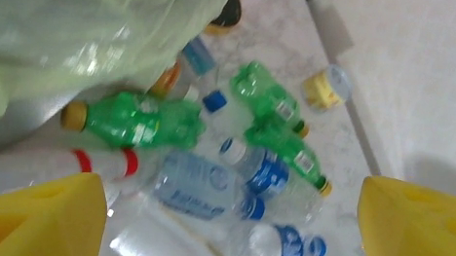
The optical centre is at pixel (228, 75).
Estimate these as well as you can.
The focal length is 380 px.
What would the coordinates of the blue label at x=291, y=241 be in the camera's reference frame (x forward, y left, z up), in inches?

(18.1, -3.0, -8.0)

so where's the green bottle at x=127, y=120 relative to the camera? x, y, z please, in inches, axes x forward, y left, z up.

(15.6, 4.2, -1.8)

